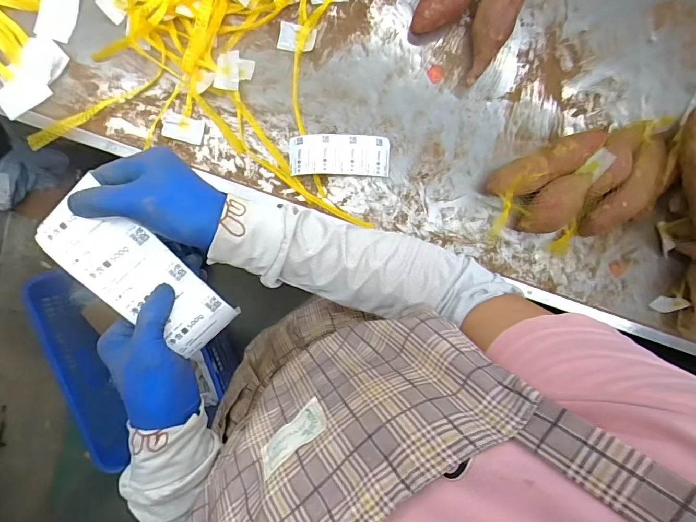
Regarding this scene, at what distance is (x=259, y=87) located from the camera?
0.597 meters

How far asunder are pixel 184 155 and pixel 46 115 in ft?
0.674

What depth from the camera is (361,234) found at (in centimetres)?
36.1

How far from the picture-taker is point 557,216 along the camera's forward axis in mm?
547

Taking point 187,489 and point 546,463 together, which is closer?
point 546,463

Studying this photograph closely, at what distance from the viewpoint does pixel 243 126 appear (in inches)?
23.54

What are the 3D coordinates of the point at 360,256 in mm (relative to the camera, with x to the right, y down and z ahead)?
(11, -4, 350)

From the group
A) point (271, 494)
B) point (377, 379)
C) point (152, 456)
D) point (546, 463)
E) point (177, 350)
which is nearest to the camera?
point (546, 463)

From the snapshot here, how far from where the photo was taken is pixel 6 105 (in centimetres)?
56.3

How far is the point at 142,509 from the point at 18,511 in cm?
156.8

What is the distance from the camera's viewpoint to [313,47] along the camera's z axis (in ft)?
1.895

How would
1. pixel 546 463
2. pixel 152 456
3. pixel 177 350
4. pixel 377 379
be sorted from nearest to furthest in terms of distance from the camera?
pixel 546 463
pixel 377 379
pixel 152 456
pixel 177 350

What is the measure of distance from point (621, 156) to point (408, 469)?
518 millimetres

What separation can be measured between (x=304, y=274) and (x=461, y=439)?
0.615 ft

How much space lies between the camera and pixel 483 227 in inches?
23.68

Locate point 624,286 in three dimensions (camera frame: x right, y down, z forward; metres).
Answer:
(0.401, 0.037, 0.573)

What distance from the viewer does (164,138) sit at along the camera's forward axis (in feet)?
1.942

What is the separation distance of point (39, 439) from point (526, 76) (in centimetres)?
179.1

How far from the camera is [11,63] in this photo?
0.570 m

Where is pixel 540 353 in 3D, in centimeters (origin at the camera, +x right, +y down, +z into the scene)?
(13.1, 6.3, 26.9)

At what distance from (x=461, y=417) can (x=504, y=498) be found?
0.149 feet

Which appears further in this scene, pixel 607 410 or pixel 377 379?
pixel 377 379

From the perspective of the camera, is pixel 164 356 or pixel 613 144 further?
pixel 613 144
